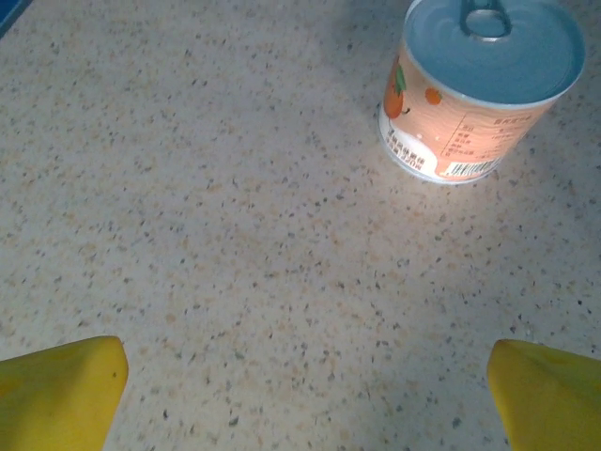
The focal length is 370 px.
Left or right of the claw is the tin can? To bring the tool in line with the tin can, nudge it right.
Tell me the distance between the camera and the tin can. The tin can is at a depth of 15.0 cm.
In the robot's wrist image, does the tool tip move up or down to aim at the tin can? From the wrist cam's viewpoint, getting the tool on the tin can means going up.
